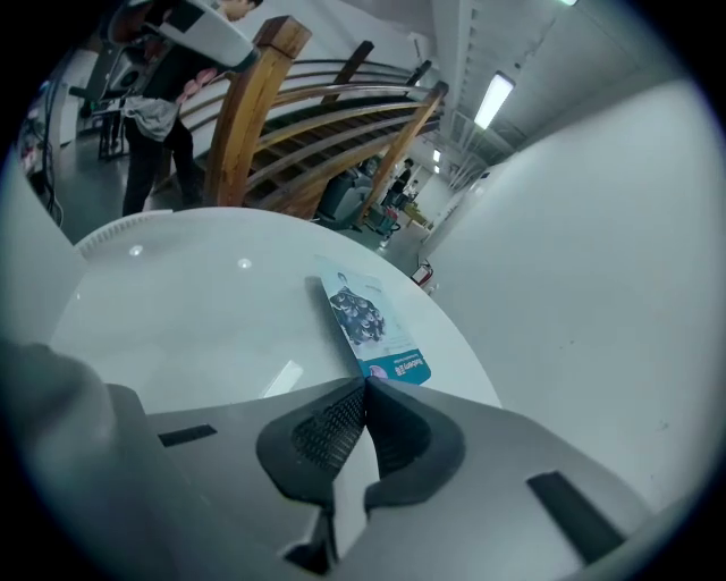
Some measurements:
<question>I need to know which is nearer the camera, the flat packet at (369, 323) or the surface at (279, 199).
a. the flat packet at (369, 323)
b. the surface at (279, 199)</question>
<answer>a</answer>
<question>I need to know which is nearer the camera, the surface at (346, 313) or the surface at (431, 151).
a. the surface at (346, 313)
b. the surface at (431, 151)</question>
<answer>a</answer>
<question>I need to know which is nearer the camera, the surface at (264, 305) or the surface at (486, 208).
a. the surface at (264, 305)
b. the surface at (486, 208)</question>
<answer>a</answer>
